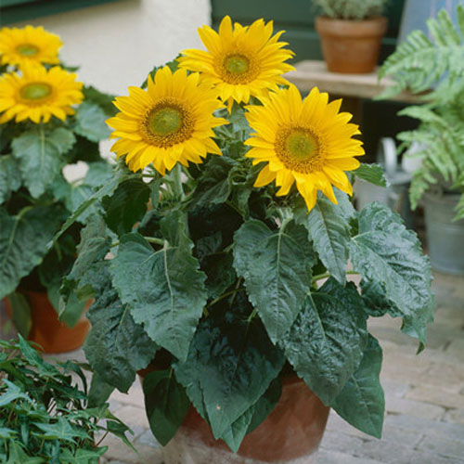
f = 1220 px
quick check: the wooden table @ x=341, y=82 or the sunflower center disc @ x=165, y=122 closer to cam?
the sunflower center disc
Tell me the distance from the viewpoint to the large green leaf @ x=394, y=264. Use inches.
55.2 inches
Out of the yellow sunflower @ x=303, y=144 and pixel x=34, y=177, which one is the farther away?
pixel x=34, y=177
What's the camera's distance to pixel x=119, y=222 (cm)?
148.2 centimetres
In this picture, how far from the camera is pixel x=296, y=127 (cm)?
136.7 centimetres
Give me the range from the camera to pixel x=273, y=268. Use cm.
136.0 centimetres
